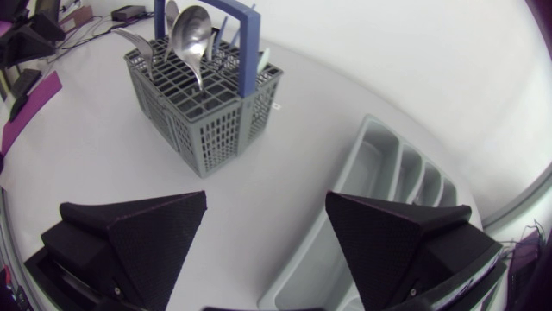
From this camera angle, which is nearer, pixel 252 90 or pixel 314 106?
pixel 252 90

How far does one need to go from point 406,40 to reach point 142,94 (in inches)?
23.53

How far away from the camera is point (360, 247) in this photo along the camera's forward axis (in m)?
0.06

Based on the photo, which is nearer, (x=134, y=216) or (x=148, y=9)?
(x=134, y=216)

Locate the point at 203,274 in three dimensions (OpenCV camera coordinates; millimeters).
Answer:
(-78, 154, 189)

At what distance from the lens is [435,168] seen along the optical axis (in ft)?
0.94

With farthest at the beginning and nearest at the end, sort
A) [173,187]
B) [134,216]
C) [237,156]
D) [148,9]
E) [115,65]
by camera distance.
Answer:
[148,9]
[115,65]
[237,156]
[173,187]
[134,216]

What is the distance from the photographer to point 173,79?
208 mm

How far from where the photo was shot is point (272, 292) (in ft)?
0.54

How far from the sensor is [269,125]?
0.35 meters

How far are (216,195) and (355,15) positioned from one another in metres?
0.53

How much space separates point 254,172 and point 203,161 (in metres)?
0.08

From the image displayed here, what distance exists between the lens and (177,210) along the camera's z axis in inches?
2.77

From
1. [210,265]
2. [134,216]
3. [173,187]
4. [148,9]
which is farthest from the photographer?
[148,9]

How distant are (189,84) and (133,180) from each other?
0.545ft

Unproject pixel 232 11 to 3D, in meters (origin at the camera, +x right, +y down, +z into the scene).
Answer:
(-0.032, -0.120, 0.144)

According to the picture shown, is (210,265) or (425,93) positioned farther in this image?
(425,93)

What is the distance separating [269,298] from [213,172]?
0.18 m

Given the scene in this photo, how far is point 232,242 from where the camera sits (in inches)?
8.74

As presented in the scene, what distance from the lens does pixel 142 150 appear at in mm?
272

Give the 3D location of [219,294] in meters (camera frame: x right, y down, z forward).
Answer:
(-0.057, 0.175, 0.178)

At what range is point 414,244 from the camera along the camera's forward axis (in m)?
0.04

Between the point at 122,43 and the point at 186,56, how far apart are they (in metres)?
0.61
